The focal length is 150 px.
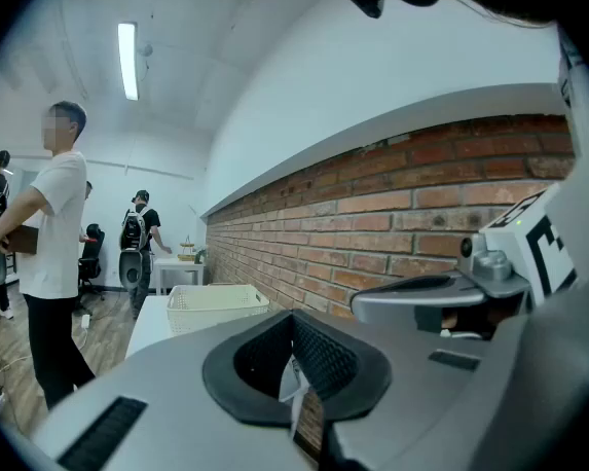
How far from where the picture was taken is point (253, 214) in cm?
104.7

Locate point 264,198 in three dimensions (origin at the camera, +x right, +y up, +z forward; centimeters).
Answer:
(-18.4, 22.8, 93.8)

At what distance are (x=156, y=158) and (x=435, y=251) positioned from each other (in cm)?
345.1

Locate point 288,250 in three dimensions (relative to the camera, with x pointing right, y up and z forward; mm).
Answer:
(-28, -68, 703)

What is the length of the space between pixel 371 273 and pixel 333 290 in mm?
146

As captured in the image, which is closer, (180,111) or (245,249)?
(245,249)

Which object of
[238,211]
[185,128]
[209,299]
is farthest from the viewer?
[185,128]

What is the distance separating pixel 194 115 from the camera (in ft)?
6.660

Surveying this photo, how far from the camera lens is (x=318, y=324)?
0.085 m

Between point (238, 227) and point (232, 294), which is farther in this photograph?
point (238, 227)

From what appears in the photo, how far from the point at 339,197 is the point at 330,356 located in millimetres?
509

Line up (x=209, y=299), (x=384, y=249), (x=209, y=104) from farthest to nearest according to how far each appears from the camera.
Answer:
(x=209, y=104) → (x=209, y=299) → (x=384, y=249)

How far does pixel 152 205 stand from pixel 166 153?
0.943 meters

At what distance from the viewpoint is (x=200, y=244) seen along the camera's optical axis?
2550 millimetres

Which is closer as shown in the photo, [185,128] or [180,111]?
[180,111]

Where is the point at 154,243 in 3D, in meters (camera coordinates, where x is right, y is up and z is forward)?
(-2.308, -0.119, 2.034)

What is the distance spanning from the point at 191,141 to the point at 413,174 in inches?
134.18

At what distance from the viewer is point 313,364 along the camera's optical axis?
79 millimetres

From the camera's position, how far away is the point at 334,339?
6.8cm

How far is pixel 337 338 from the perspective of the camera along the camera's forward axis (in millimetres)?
69

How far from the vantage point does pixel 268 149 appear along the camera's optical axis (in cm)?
65.6

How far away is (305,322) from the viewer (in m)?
0.090

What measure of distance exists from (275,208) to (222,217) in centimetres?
117.6
